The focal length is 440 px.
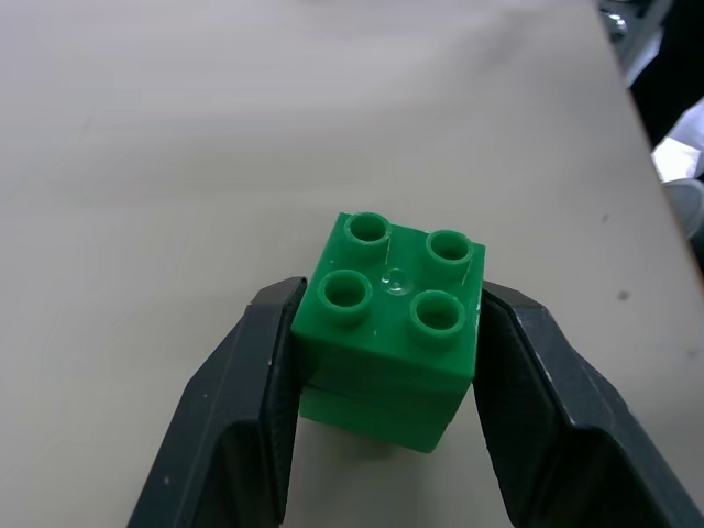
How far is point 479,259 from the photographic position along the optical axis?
89 millimetres

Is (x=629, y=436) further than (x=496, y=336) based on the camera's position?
No

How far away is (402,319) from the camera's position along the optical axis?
0.078 meters

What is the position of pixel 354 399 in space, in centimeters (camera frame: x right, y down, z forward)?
(0.1, 2.7, 8.6)

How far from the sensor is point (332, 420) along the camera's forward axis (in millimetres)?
95

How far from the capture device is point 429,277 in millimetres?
85

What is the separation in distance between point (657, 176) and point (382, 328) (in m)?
0.159

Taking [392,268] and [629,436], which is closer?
[629,436]

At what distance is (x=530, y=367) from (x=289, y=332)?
0.040 metres

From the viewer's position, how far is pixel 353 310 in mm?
73

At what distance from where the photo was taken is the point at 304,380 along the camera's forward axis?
0.086 metres

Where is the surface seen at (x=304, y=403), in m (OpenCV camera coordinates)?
(-0.010, 0.029, 0.092)

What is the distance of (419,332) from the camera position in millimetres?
72

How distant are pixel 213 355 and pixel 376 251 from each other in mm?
36

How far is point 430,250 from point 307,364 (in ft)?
0.105

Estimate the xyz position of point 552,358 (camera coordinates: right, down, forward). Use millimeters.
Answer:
(31, 14, 67)

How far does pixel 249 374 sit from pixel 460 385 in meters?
0.035

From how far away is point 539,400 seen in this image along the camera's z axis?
6.3cm

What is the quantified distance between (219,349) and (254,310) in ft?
0.038

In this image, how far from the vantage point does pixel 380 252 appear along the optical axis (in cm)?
8.5
